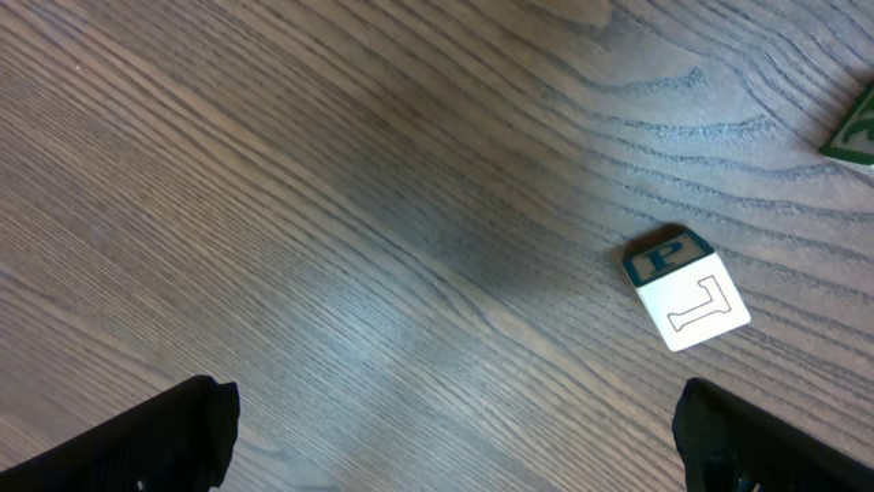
<question>Approach-axis distance from fingertips to the teal-green cube @ (848, 148), please. In mm, please. Just the number.</question>
<answer>76</answer>
<question>Determine the lateral and vertical displacement of the end effector required to align it with the teal-green cube @ (848, 148) in the gripper frame. In mm, please.</question>
<answer>right 138 and up 37</answer>
